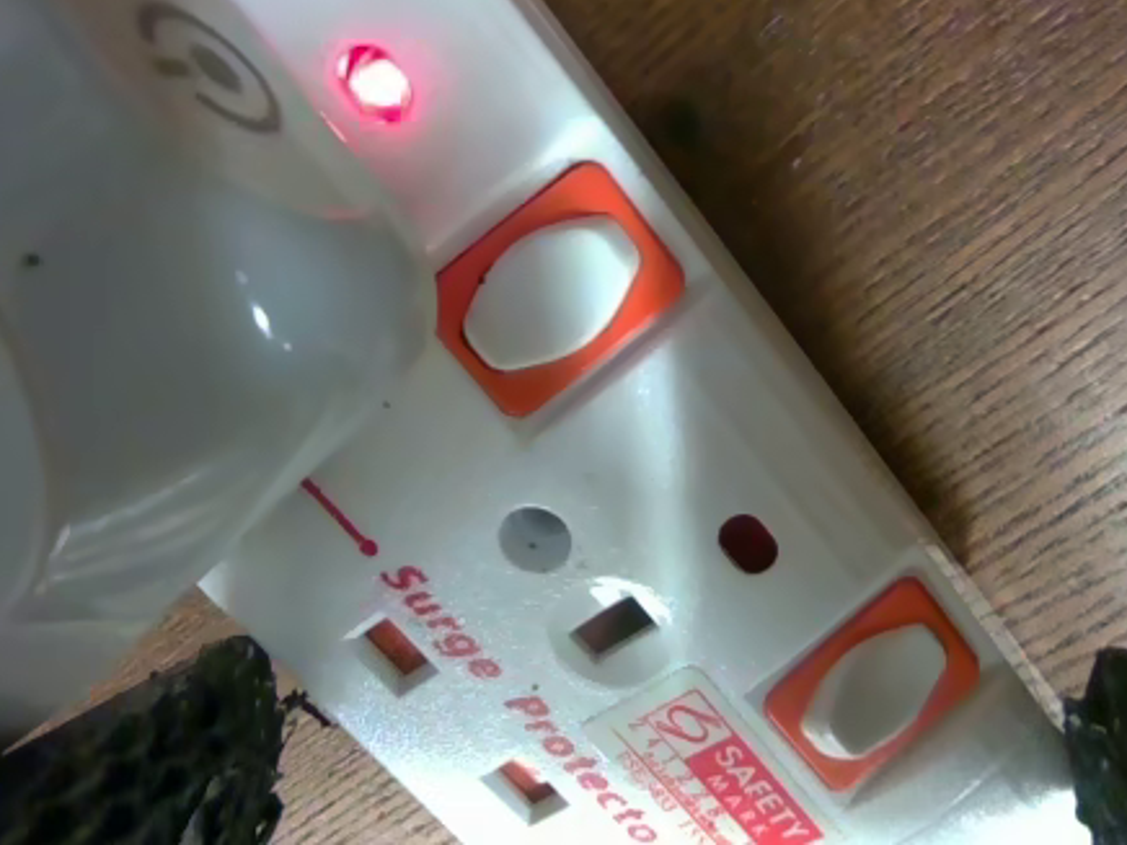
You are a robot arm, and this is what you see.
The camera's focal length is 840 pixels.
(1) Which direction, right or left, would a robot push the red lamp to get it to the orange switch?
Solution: right
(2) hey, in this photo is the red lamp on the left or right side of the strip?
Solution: left
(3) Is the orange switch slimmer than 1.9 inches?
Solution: yes
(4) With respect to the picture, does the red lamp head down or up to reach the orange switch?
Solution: down
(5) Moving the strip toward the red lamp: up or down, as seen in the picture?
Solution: up
